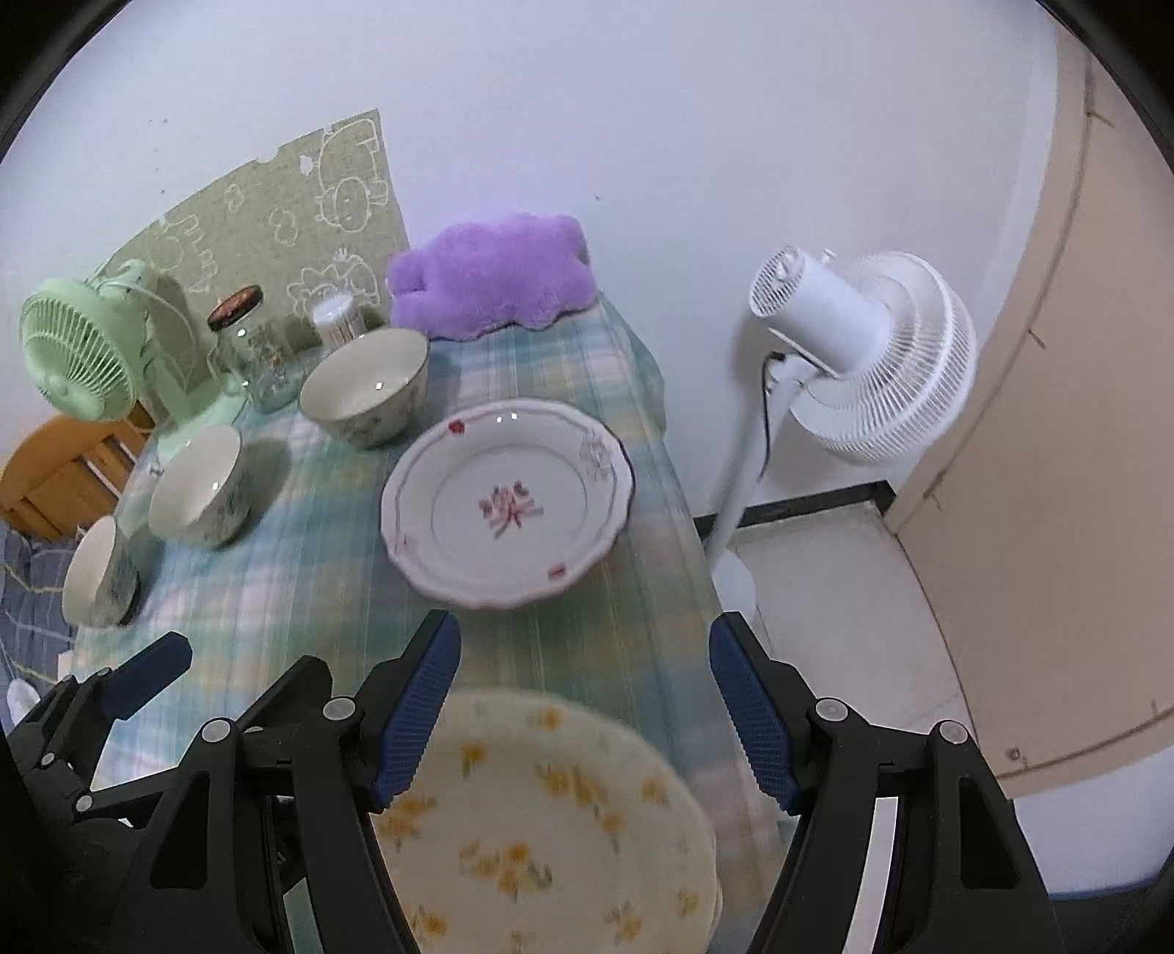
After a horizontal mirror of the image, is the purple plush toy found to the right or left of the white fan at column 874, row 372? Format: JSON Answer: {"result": "right"}
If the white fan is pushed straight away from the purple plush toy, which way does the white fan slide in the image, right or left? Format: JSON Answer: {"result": "right"}
